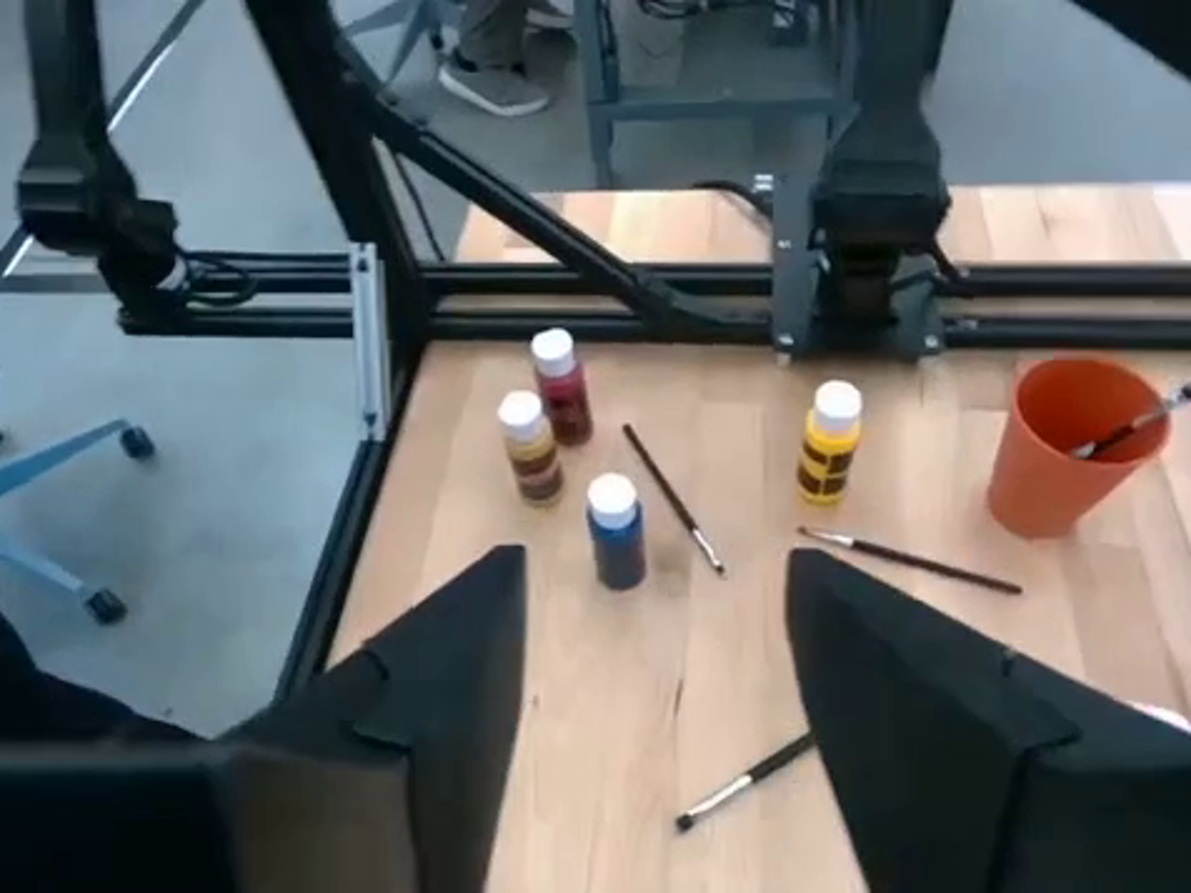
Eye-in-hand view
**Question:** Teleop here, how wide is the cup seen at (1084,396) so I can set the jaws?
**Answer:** 7.8 cm

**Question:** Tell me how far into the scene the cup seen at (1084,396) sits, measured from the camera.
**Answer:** 48.8 cm

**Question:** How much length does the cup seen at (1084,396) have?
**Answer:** 11.4 cm

